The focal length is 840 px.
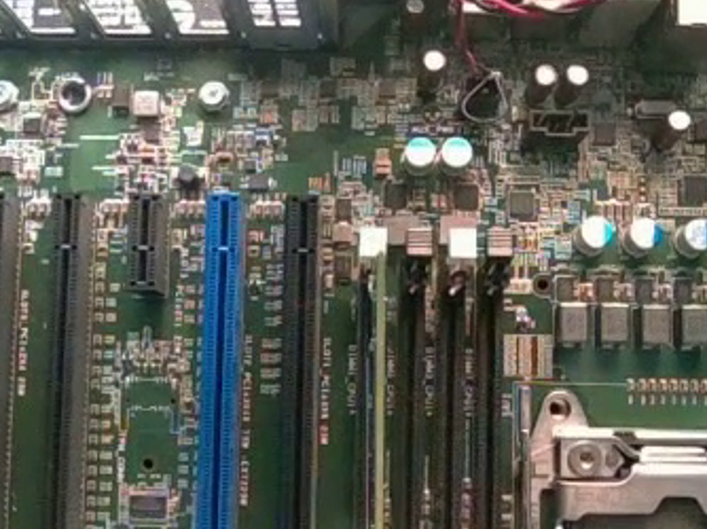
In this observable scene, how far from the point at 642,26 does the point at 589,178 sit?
0.040m

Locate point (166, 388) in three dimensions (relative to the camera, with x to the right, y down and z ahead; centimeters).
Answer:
(-4.9, 3.3, 21.7)

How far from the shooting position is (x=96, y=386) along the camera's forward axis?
0.714 ft

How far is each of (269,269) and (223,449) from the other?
0.049m

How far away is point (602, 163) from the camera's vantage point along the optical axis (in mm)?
227

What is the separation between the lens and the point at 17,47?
234 mm

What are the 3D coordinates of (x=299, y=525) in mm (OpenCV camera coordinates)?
(-14, 66, 204)

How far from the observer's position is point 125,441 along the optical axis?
0.705ft

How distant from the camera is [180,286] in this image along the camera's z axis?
0.730 ft

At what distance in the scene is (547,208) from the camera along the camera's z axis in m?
0.225

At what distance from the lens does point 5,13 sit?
8.62 inches

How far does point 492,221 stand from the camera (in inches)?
8.83

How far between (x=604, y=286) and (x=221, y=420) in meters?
0.105

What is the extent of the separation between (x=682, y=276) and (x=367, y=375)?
0.087 m

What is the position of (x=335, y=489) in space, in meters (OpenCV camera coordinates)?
(-0.005, 0.059, 0.212)

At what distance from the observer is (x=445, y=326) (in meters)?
0.217

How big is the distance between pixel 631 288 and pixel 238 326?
0.103m

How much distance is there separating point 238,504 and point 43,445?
2.13 inches
